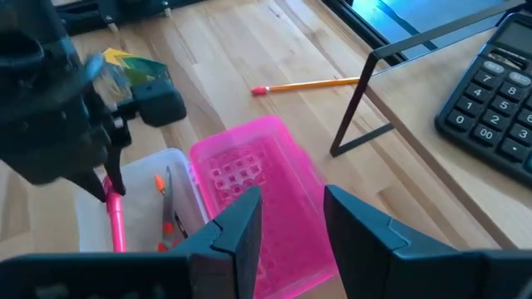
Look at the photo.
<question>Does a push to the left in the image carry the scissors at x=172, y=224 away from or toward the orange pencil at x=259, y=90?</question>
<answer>away from</answer>
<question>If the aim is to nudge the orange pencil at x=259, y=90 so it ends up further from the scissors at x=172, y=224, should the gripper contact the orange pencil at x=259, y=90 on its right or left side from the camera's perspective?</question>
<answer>left</answer>
